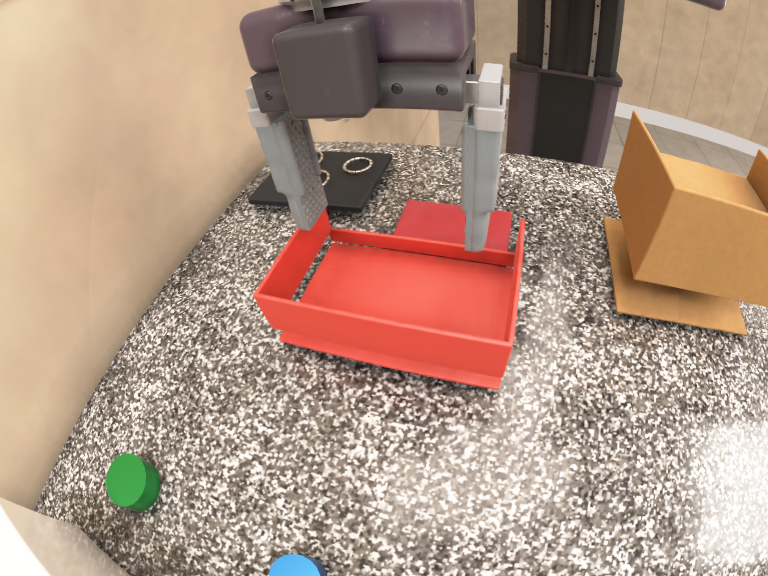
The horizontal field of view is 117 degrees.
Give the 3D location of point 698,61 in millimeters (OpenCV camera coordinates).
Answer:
(2654, -1911, 1954)

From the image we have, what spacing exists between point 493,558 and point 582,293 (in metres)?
0.194

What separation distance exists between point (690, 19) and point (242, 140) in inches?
140.39

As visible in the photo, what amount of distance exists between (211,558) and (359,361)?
160mm

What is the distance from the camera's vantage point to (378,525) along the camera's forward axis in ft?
0.571

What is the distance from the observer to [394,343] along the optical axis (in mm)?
204

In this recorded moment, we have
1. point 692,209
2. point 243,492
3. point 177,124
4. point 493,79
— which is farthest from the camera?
point 177,124

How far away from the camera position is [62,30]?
0.152 metres

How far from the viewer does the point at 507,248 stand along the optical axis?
0.922 feet

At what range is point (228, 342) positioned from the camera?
26.6 cm

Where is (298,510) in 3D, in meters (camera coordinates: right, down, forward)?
(-0.048, 0.126, 0.183)

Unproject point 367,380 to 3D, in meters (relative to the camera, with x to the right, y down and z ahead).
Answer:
(-0.011, 0.059, 0.234)

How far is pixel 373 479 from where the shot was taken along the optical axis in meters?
0.192

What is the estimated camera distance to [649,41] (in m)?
2.059

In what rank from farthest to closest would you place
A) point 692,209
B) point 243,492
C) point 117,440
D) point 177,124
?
point 177,124 > point 117,440 > point 243,492 > point 692,209

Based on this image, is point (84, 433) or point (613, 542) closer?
point (613, 542)

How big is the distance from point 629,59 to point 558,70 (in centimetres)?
277.5

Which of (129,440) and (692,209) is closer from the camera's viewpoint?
(692,209)

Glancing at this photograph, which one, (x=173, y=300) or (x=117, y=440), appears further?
(x=173, y=300)

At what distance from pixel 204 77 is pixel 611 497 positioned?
473 millimetres

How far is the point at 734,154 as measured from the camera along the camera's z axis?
1.992 m

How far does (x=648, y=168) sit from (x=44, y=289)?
1.400 ft

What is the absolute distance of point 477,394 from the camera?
0.717 feet
